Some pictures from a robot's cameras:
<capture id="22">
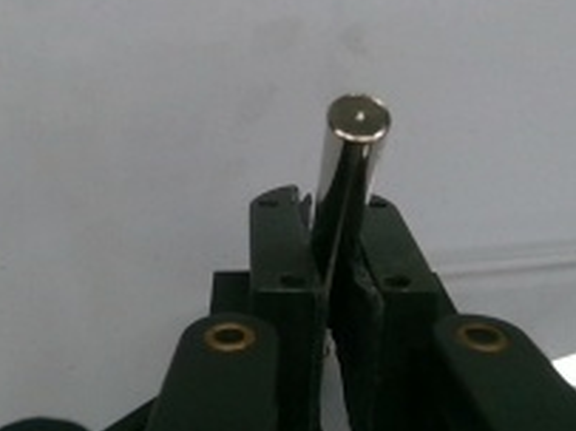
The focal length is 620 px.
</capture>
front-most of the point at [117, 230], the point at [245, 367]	point at [245, 367]
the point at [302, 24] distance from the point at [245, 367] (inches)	4.9
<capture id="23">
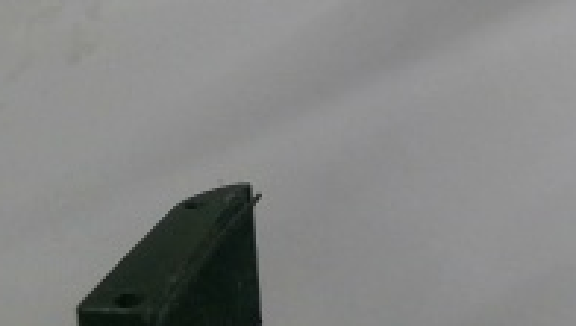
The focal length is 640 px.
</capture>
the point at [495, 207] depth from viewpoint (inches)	6.5
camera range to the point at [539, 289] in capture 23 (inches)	5.8
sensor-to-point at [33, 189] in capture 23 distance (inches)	8.5
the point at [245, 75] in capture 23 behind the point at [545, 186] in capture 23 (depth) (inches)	2.3
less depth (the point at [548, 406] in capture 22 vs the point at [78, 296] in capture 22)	point at [548, 406] in capture 22
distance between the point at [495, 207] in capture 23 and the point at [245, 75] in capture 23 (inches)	3.9
